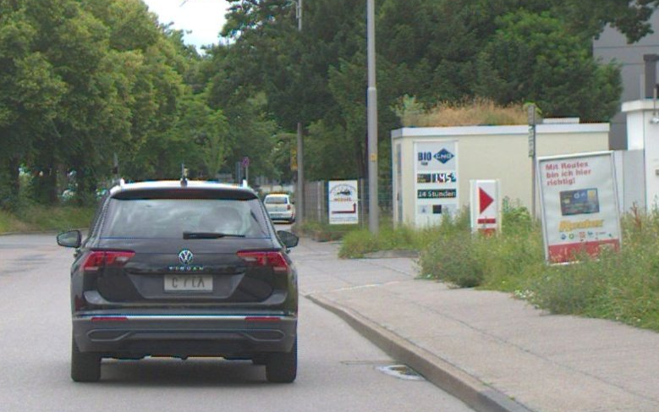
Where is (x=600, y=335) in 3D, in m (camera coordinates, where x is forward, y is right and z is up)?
(26.06, 2.42, -1.15)

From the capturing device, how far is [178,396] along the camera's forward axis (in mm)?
21157

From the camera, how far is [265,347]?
865 inches

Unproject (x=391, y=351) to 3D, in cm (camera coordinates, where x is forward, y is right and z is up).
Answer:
(2777, 59, -138)

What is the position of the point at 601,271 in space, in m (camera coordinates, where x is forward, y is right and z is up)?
(31.38, 2.93, -0.70)

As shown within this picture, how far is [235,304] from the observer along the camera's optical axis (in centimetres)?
2197

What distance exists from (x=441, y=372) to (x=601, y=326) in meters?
3.19

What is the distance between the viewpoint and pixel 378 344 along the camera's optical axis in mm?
28779

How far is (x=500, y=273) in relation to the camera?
38.8 m

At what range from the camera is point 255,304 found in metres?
22.0

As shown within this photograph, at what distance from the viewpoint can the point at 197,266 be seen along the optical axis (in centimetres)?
2188

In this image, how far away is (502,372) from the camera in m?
22.3

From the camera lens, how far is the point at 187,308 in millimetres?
21568

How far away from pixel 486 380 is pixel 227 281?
2.10 meters
